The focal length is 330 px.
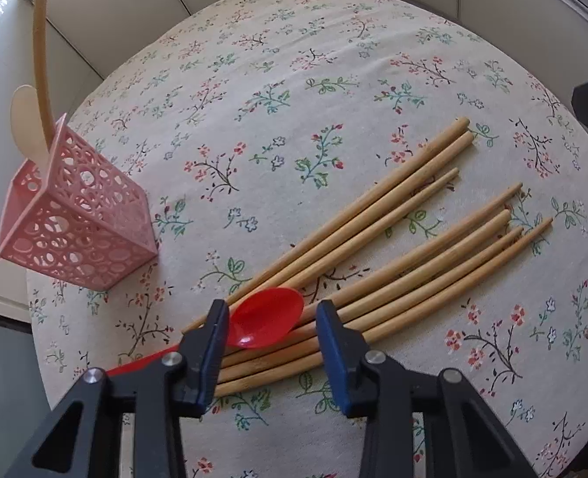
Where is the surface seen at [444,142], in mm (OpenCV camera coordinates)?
(99, -62, 148)

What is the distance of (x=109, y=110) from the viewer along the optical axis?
0.304 m

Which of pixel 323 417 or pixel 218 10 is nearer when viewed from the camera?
pixel 323 417

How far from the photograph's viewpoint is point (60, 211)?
0.318ft

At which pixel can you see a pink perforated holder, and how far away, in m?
(78, 232), 0.115 m

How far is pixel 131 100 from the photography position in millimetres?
291

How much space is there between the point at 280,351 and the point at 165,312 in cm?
8.1

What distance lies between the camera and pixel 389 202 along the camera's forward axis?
14.4cm

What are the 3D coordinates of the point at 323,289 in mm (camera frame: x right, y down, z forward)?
(16, 26, 141)

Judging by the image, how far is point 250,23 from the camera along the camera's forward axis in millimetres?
289

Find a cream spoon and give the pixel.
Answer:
(25,118)

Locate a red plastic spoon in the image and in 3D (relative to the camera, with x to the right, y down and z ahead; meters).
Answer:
[268, 323], at (-0.012, 0.041, 0.125)

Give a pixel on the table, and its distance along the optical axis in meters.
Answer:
(327,74), 0.200 meters

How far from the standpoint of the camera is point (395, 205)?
14.6 cm

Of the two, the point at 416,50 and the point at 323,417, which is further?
the point at 416,50

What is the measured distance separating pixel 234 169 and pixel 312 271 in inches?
3.72

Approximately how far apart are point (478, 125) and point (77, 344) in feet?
1.197

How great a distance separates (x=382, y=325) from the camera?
0.399ft

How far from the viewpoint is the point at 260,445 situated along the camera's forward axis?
0.375ft

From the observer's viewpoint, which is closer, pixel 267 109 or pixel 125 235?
pixel 125 235

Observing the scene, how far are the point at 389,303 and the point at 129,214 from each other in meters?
0.170
